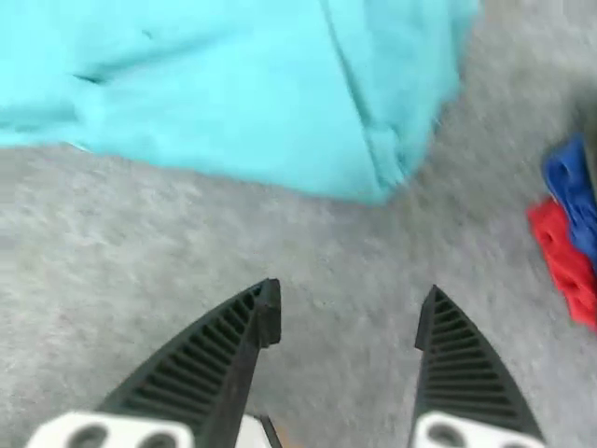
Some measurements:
Pixel (210, 266) appears at a camera distance of 22 cm.
The z-distance from the camera to pixel (206, 235) is 22 cm.
Pixel (381, 171) sits 23 cm from the camera.
Weighing pixel (299, 53) against pixel (139, 417) for camera distance, the nearer is pixel (139, 417).
Pixel (79, 232) is at a depth of 21 cm.
In camera coordinates, pixel (284, 334) has a depth of 23 cm.
The estimated distance from pixel (139, 417) to pixel (206, 235) is 14 cm.
